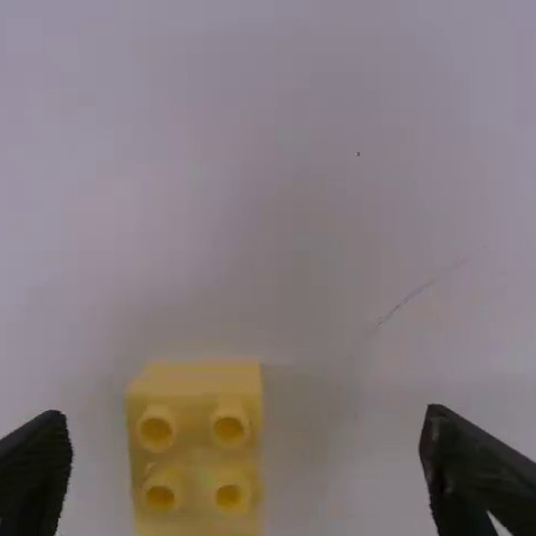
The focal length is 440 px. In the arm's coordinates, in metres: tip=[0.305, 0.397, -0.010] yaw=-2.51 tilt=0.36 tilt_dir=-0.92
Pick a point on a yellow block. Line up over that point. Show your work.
Yellow block: pixel (197, 441)
Spot straight below the gripper: (243, 433)
Error right in the picture ≈ -0.010 m
Error up in the picture ≈ 0.000 m
Picture right, in the arm's axes = (cos(yaw), sin(yaw)) = (cos(-2.51), sin(-2.51)) = (-0.807, -0.590)
Picture up, in the arm's axes = (-sin(yaw), cos(yaw)) = (0.590, -0.807)
Move = error right · picture right + error up · picture up = -0.010 · (-0.807, -0.590) + 0.000 · (0.590, -0.807) = (0.008, 0.006) m
Target = tip + move = (0.305, 0.397) + (0.008, 0.006) = (0.313, 0.403) m
Length of the move = √(0.008² + 0.006²) = 0.010 m
Already lined up (within 0.02 m)? 0.010 < 0.02, so yes
